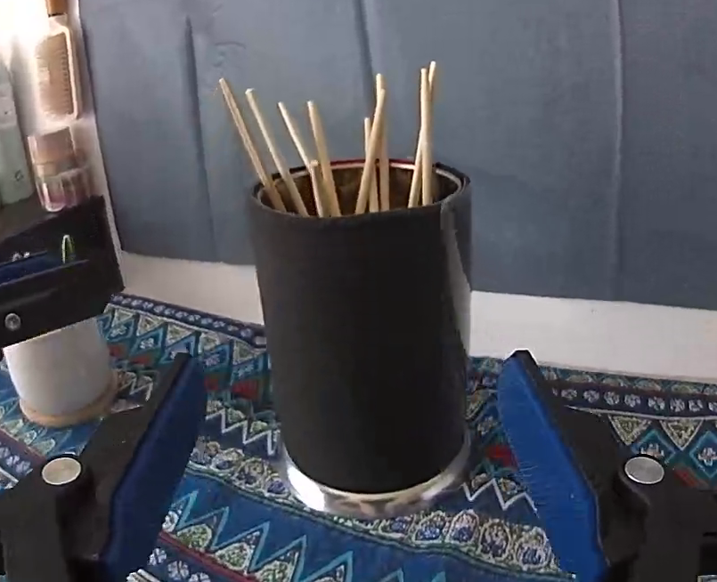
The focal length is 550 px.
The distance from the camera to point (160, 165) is 0.57 metres.
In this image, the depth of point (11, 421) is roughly 0.34 metres.
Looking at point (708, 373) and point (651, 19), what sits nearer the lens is point (651, 19).
